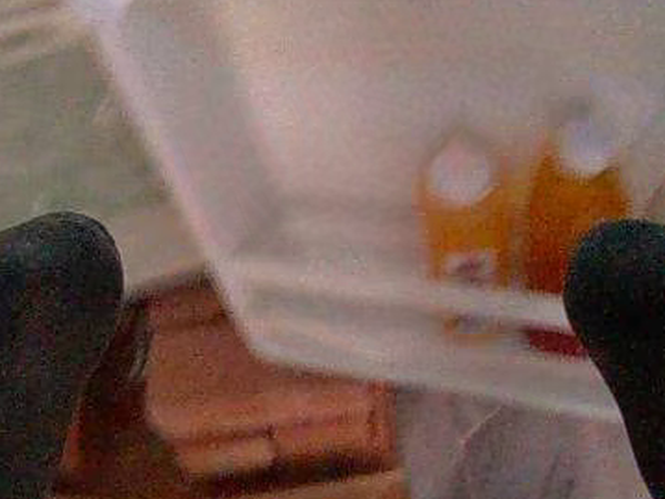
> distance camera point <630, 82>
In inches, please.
14.5
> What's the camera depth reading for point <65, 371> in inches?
3.4
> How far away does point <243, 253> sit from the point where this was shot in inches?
20.2
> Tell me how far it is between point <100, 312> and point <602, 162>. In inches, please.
14.2
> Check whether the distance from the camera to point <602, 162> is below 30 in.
yes
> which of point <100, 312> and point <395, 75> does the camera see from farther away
point <395, 75>
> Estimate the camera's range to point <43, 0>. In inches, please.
22.4
